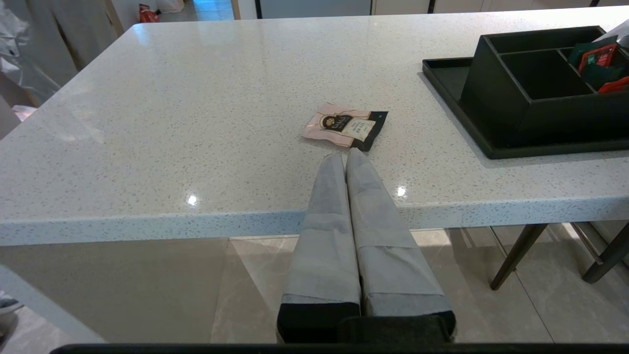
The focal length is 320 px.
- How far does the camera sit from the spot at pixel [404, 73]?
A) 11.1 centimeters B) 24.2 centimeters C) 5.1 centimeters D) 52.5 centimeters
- D) 52.5 centimeters
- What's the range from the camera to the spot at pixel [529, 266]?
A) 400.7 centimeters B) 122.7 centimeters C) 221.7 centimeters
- B) 122.7 centimeters
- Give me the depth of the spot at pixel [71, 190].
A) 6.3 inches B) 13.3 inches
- B) 13.3 inches
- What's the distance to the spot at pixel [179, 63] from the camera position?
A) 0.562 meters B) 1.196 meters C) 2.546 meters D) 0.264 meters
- A) 0.562 meters
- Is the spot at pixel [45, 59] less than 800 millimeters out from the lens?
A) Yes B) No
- B) No
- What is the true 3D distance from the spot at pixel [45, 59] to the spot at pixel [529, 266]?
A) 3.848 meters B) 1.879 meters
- B) 1.879 meters
